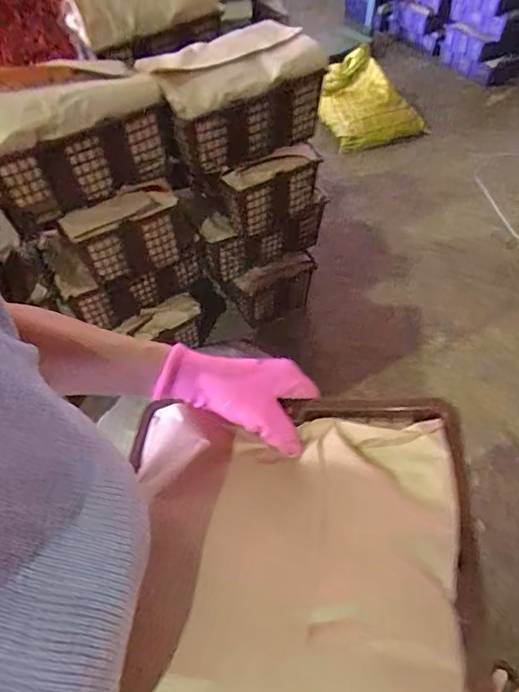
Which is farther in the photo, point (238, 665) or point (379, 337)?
point (379, 337)

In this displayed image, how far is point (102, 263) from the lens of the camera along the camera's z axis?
1.38 m

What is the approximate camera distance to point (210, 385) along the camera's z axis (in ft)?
1.47

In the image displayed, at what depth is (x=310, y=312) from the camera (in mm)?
1986

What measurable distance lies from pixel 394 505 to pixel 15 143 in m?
1.21

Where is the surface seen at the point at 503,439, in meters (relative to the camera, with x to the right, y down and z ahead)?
(0.849, 0.325, 1.701)

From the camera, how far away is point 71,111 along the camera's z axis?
1155mm

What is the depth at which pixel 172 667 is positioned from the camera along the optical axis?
0.34 metres

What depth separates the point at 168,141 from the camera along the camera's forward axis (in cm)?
136.0

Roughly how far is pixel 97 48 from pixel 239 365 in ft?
5.10

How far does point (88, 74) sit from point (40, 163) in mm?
289

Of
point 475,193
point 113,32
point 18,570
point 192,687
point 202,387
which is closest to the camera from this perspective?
point 18,570

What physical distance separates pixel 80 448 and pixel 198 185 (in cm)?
142.8

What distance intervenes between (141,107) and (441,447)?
121.4cm

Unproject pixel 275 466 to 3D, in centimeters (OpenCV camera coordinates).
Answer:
(1.5, 10.5, 44.0)

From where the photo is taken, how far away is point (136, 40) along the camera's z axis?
1548 millimetres

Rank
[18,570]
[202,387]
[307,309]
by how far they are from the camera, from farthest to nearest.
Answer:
[307,309] > [202,387] > [18,570]

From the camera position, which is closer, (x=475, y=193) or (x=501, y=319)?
(x=501, y=319)

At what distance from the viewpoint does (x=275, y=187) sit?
4.893ft

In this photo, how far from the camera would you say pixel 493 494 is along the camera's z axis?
1.59 m

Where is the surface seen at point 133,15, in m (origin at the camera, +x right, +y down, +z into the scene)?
(-0.414, -1.086, 1.616)

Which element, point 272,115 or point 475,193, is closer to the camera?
point 272,115

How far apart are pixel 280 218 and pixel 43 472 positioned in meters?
1.46
